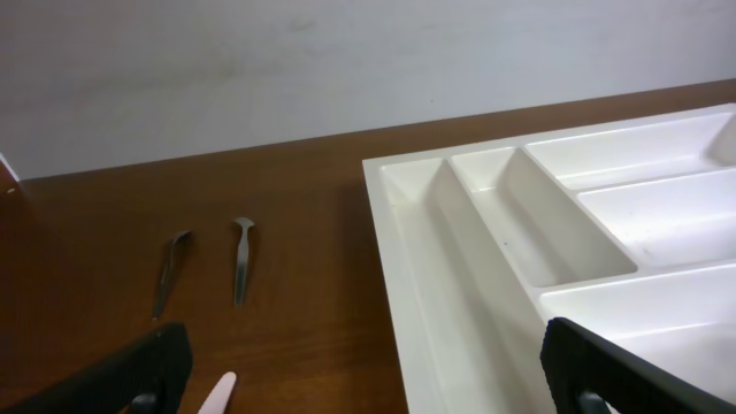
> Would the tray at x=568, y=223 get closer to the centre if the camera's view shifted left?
No.
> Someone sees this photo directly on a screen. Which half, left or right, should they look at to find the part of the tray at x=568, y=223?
Right.
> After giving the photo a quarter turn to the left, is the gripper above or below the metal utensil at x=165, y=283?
Above.
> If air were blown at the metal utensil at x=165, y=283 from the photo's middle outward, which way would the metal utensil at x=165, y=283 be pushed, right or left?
Left.
